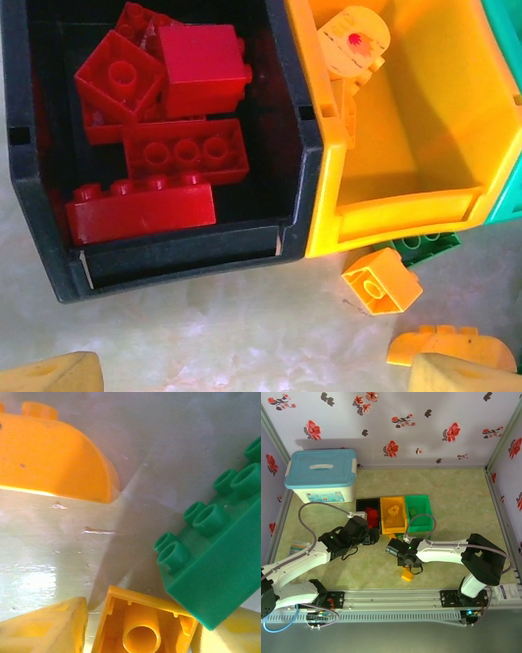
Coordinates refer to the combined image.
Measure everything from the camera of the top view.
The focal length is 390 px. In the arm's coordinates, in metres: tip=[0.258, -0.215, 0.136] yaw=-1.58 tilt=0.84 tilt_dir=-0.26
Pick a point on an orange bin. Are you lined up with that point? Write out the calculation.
Orange bin: at (407, 202)
Going straight down, the gripper lands at: (194, 346)
Gap right in the picture ≈ 0.104 m
Gap up in the picture ≈ 0.076 m
Picture right, in the arm's axes = (cos(yaw), sin(yaw)) = (cos(-1.58), sin(-1.58)) = (-0.009, -1.000)
Picture up, in the arm's axes = (-sin(yaw), cos(yaw)) = (1.000, -0.009)
Move = gap right · picture right + gap up · picture up = 0.104 · (-0.009, -1.000) + 0.076 · (1.000, -0.009) = (0.075, -0.105) m
New position = tip + move = (0.258, -0.215) + (0.075, -0.105) = (0.333, -0.320) m
Length of the move = √(0.075² + (-0.105)²) = 0.129 m
Lined up (within 0.02 m)? 0.129 ≥ 0.02, so no
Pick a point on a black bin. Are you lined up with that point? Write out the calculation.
Black bin: at (39, 202)
Going straight down, the gripper lands at: (194, 346)
Gap right in the picture ≈ -0.067 m
Gap up in the picture ≈ 0.048 m
Picture right, in the arm's axes = (cos(yaw), sin(yaw)) = (cos(-1.58), sin(-1.58)) = (-0.009, -1.000)
Picture up, in the arm's axes = (-sin(yaw), cos(yaw)) = (1.000, -0.009)
Move = gap right · picture right + gap up · picture up = -0.067 · (-0.009, -1.000) + 0.048 · (1.000, -0.009) = (0.049, 0.067) m
New position = tip + move = (0.258, -0.215) + (0.049, 0.067) = (0.307, -0.148) m
Length of the move = √(0.049² + 0.067²) = 0.083 m
Lined up (within 0.02 m)? 0.083 ≥ 0.02, so no
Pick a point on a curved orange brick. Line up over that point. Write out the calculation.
Curved orange brick: at (447, 340)
Going straight down, the gripper lands at: (194, 346)
Gap right in the picture ≈ 0.134 m
Gap up in the picture ≈ 0.005 m
Picture right, in the arm's axes = (cos(yaw), sin(yaw)) = (cos(-1.58), sin(-1.58)) = (-0.009, -1.000)
Picture up, in the arm's axes = (-sin(yaw), cos(yaw)) = (1.000, -0.009)
Move = gap right · picture right + gap up · picture up = 0.134 · (-0.009, -1.000) + 0.005 · (1.000, -0.009) = (0.004, -0.134) m
New position = tip + move = (0.258, -0.215) + (0.004, -0.134) = (0.262, -0.349) m
Length of the move = √(0.004² + (-0.134)²) = 0.134 m
Already lined up (within 0.02 m)? 0.134 ≥ 0.02, so no
